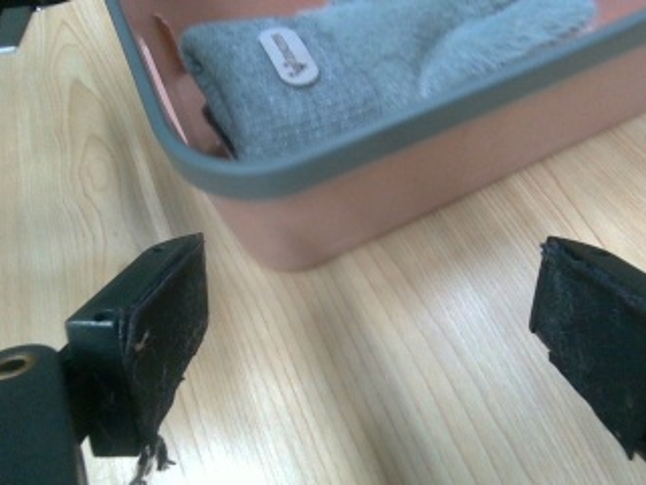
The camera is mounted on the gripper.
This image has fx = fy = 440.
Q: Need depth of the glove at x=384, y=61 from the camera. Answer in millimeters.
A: 184 mm.
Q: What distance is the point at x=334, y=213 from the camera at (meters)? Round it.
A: 0.17 m.
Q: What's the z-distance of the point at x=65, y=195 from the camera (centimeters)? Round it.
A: 25 cm.
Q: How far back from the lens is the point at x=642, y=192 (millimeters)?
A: 218 mm.
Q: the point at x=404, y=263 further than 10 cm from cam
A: Yes.
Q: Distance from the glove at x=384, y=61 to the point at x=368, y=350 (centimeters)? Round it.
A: 12 cm.
